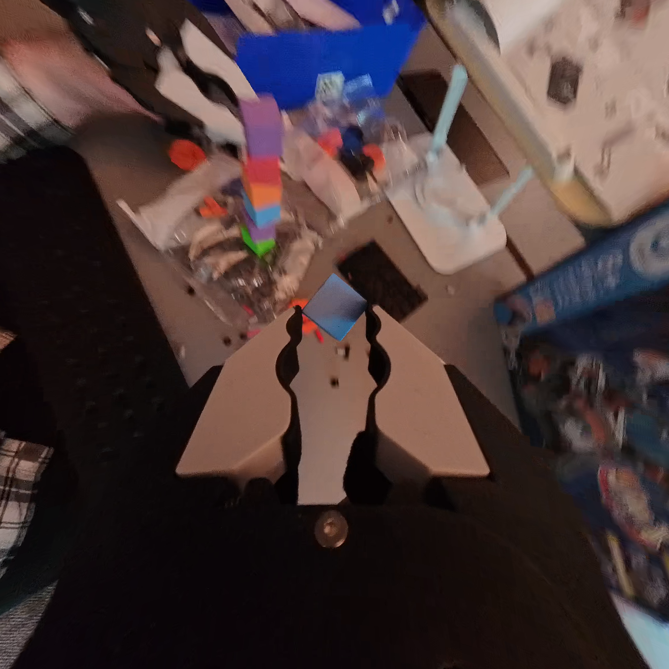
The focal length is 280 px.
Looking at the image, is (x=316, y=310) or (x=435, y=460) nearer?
(x=435, y=460)

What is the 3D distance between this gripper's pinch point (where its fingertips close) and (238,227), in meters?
0.224

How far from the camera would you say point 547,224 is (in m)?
0.494

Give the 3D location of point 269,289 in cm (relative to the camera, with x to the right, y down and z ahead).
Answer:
(-7.4, -5.2, 31.8)

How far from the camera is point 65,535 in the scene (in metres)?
0.345

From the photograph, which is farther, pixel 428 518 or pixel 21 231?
pixel 21 231

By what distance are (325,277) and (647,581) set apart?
0.410m

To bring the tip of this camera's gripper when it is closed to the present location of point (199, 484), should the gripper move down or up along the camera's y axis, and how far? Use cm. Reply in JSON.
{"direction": "down", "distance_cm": 4.7}

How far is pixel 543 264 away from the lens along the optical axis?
46.3cm

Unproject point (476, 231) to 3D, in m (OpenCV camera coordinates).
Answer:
(0.223, -0.161, 0.441)

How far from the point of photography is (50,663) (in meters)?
0.038

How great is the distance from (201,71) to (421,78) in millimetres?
454

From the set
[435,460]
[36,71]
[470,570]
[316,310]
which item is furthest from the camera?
[36,71]

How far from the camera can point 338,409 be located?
317 mm

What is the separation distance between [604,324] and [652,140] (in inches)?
6.13

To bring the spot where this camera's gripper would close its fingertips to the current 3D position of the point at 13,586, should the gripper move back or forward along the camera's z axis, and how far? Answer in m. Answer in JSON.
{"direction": "forward", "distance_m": 0.176}

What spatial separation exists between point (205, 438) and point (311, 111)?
1.568ft

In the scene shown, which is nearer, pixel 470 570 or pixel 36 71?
pixel 470 570

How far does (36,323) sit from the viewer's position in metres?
0.252

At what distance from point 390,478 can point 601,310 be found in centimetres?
31.6

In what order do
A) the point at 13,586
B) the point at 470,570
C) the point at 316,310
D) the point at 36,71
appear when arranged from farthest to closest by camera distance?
the point at 13,586 → the point at 36,71 → the point at 316,310 → the point at 470,570

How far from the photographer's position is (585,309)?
0.935 feet

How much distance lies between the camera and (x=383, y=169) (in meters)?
0.404

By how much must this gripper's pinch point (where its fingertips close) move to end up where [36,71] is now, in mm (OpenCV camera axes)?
(-261, -214, 92)

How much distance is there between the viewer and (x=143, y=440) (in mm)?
68

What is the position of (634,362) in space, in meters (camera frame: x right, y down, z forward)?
(0.260, 0.024, 0.243)

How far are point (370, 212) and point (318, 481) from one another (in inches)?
13.98
